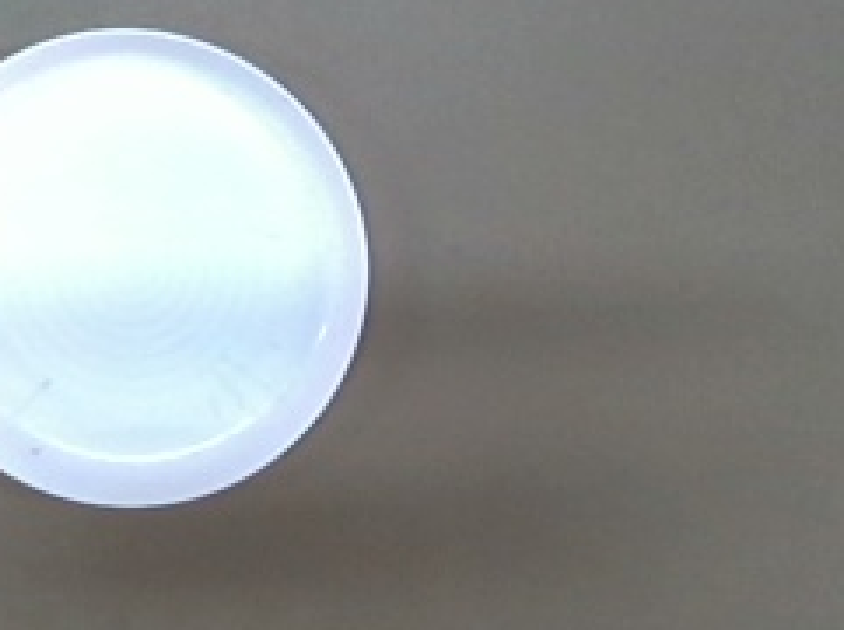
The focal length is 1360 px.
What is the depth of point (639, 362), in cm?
53.6
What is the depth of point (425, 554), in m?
0.550
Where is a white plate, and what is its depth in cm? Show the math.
Position in the image: (131, 271)
Edges: (127, 29), (127, 505)
Span in pixels = 505 − 29 = 476 px
Actual span ≈ 18.3 cm
Distance from the camera = focal length × actual span / span in pixels = 1360 × 18.3 / 476 = 52.3 cm
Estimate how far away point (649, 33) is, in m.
0.515
